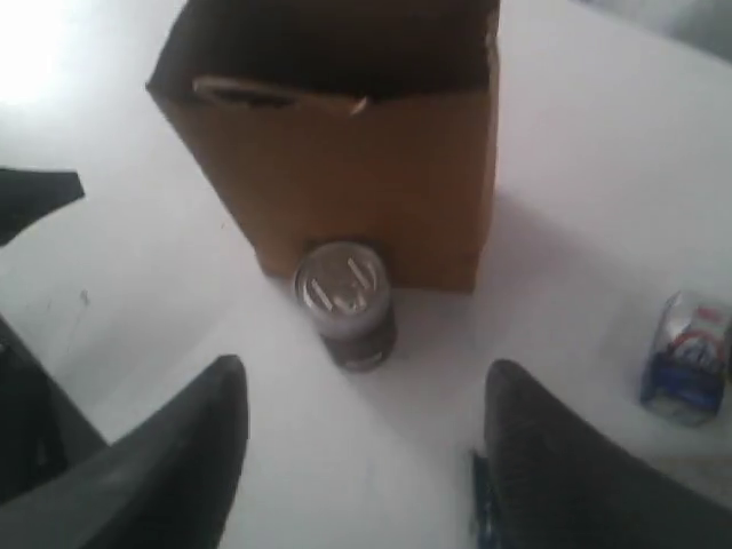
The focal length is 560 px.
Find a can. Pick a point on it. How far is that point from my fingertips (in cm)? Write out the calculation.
Where the fingertips would meet: pixel (362, 400), depth ≈ 12.0 cm
Can: pixel (345, 300), depth ≈ 41.1 cm
Forward = object depth − fingertip depth = 41.1 − 12.0 = 29.1 cm
Right of the fingertips ≈ -1.3 cm
Down from the fingertips ≈ 0.4 cm
Distance = √(forward² + right² + down²) = √(29.1² + (-1.3)² + 0.4²) = 29.1 cm
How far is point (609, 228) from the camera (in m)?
0.56
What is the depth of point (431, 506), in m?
0.45
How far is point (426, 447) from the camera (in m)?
0.47
